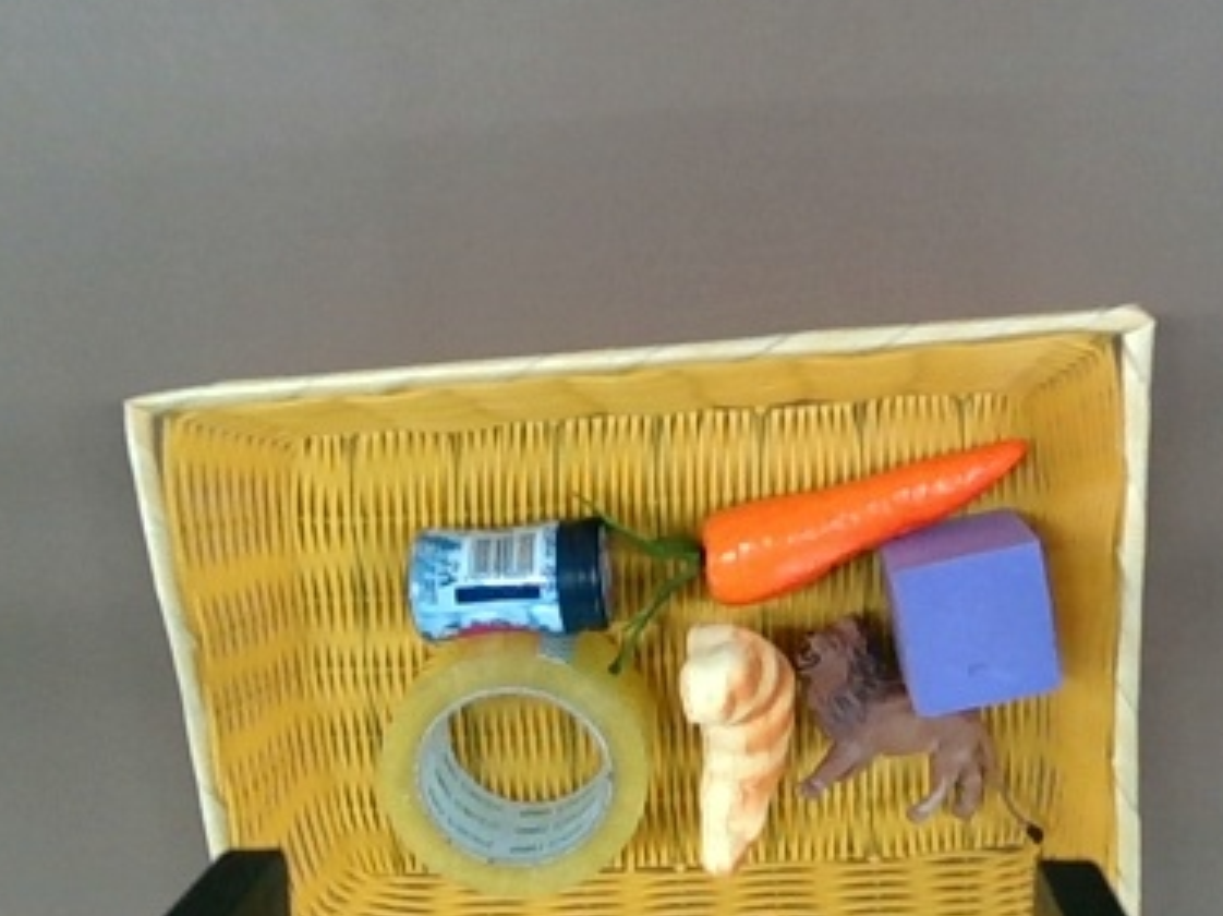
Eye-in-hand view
[request] Seen from the reverse side of a transparent slide of this photo, which side of the purple cube at (963,577) is the tape roll at (498,845) on: right or left?
[reply] Right
[request] Starting above the purple cube at (963,577), does the gripper need to move right in the image to reach the tape roll at (498,845)?
[reply] No
[request] To crop the purple cube at (963,577) out of the photo while keeping the tape roll at (498,845), which edge should you trim from: top or bottom?
[reply] Top
[request] Suppose the image is rotated 180 degrees. Which of the tape roll at (498,845) or the purple cube at (963,577) would end up nearer the top edge?
[reply] The tape roll
[request] Which half of the photo could you skip when looking for the part of the yellow basket at (286,489), left or right?
[reply] Right
